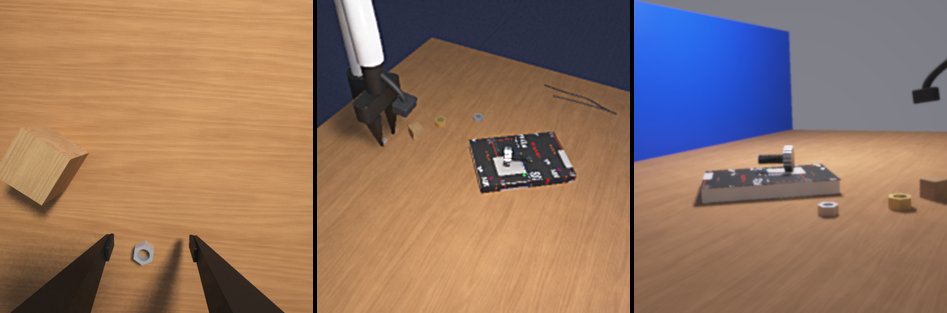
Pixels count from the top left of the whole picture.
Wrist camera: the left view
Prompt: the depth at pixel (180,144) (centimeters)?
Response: 14.5 centimeters.

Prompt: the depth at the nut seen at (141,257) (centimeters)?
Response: 15.4 centimeters.

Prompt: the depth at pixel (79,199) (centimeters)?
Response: 15.2 centimeters.

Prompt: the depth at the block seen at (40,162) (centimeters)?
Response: 11.8 centimeters.

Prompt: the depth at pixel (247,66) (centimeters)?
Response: 13.8 centimeters.

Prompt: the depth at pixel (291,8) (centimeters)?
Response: 13.3 centimeters.

